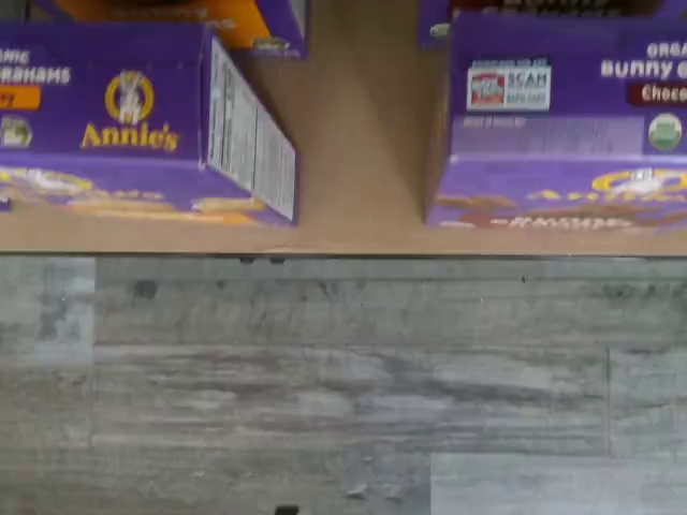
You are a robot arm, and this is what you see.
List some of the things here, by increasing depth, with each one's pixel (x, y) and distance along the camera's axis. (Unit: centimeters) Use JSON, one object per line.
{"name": "purple cracker box", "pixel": [559, 123], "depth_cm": 19.8}
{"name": "purple cracker box", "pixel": [131, 120], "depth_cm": 20.9}

